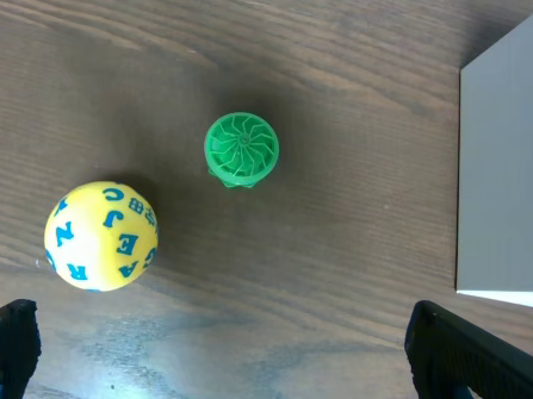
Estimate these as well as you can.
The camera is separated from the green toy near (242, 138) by twenty-seven centimetres.
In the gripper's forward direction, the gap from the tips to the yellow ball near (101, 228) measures eleven centimetres.
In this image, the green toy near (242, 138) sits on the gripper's right.
